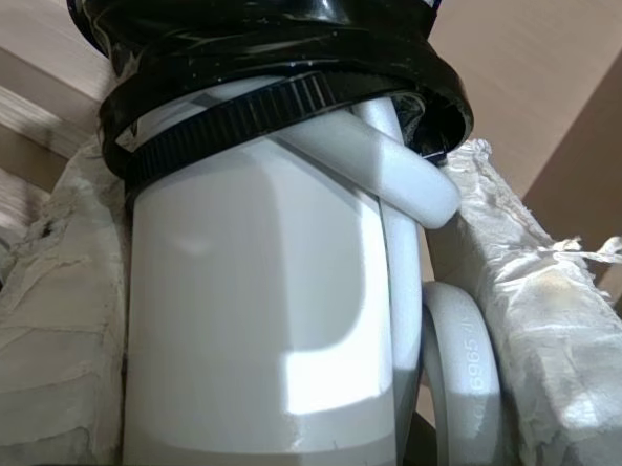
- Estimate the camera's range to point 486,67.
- 48.5 cm.
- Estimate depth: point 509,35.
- 48.3 cm.
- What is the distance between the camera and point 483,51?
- 48.1 cm.
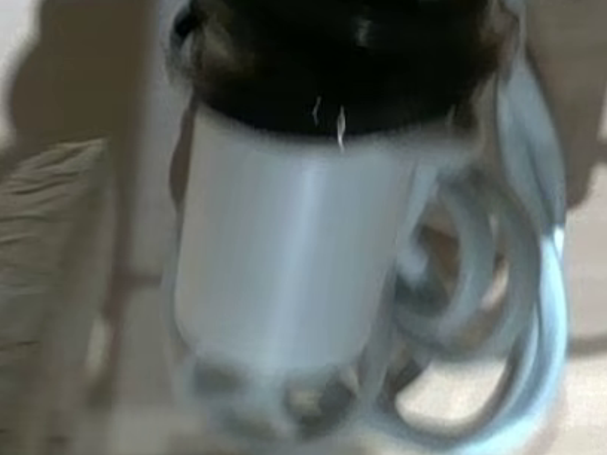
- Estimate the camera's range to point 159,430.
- 25.3 cm.
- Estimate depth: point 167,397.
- 24.9 cm.
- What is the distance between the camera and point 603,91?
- 21.7 cm.
